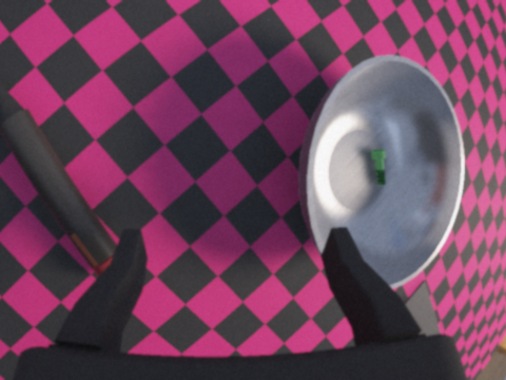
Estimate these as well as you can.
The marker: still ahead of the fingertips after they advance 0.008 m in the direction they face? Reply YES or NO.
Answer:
YES
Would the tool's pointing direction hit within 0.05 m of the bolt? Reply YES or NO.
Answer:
NO
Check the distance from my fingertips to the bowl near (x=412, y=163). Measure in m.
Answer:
0.147 m
